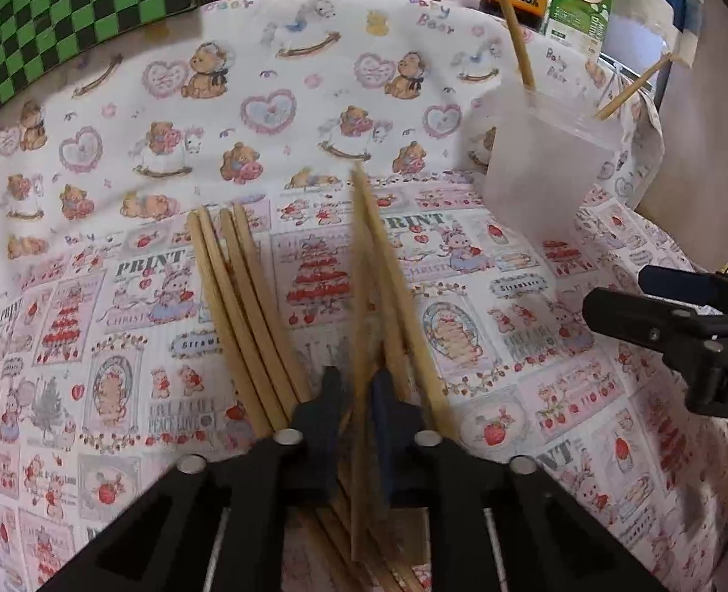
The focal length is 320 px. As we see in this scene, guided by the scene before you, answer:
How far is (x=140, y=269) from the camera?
16.3 centimetres

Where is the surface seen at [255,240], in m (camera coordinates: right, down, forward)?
(-0.067, -0.034, 0.183)

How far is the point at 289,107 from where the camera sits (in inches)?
6.72

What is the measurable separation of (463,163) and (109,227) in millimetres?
299

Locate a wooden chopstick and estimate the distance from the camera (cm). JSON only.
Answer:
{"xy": [361, 313], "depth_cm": 15.3}

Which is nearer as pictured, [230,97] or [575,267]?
[230,97]

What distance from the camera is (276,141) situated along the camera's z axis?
18.7cm

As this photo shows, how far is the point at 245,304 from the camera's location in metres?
0.149

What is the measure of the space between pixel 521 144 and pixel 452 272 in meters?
0.098

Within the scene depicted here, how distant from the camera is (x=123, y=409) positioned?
0.355 feet

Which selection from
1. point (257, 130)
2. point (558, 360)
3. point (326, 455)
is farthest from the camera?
point (257, 130)

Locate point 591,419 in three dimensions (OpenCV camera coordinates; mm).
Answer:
(116, 62, 120)

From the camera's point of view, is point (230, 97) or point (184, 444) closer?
point (184, 444)

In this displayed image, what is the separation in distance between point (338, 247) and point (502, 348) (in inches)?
4.22

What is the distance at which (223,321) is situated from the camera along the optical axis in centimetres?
14.1

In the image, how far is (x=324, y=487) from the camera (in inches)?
2.58

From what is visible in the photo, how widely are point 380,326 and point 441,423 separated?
54 mm

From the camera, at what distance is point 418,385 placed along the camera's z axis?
5.13 inches
